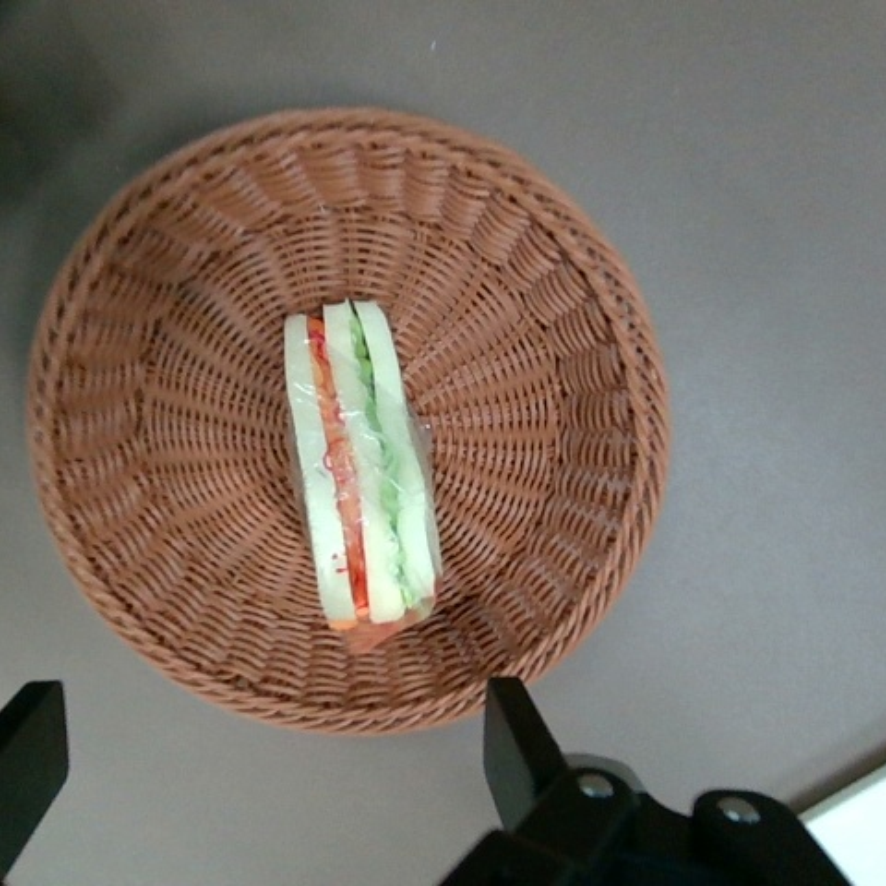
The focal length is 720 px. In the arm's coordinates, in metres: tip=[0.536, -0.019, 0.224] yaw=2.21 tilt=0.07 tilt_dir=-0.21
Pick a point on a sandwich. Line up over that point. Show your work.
Sandwich: at (364, 473)
Going straight down, the gripper lands at: (356, 525)
Gap right in the picture ≈ 0.003 m
Gap up in the picture ≈ 0.017 m
Picture right, in the arm's axes = (cos(yaw), sin(yaw)) = (cos(2.21), sin(2.21)) = (-0.597, 0.803)
Picture up, in the arm's axes = (-sin(yaw), cos(yaw)) = (-0.803, -0.597)
Move = gap right × picture right + gap up × picture up = 0.003 × (-0.597, 0.803) + 0.017 × (-0.803, -0.597) = (-0.015, -0.008) m
Goal = tip + move = (0.536, -0.019) + (-0.015, -0.008) = (0.521, -0.027) m
Length of the move = √((-0.015)² + (-0.008)²) = 0.017 m
Lined up to begin with (within 0.02 m)? 0.017 < 0.02, so yes
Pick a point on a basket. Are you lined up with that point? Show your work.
Basket: at (148, 370)
Going straight down, the gripper lands at: (356, 525)
Gap right in the picture ≈ -0.113 m
Gap up in the picture ≈ 0.051 m
Picture right, in the arm's axes = (cos(yaw), sin(yaw)) = (cos(2.21), sin(2.21)) = (-0.597, 0.803)
Picture up, in the arm's axes = (-sin(yaw), cos(yaw)) = (-0.803, -0.597)
Move = gap right × picture right + gap up × picture up = -0.113 × (-0.597, 0.803) + 0.051 × (-0.803, -0.597) = (0.027, -0.121) m
Goal = tip + move = (0.536, -0.019) + (0.027, -0.121) = (0.563, -0.140) m
Length of the move = √(0.027² + (-0.121)²) = 0.124 m
Lined up (within 0.02 m)? 0.124 ≥ 0.02, so no
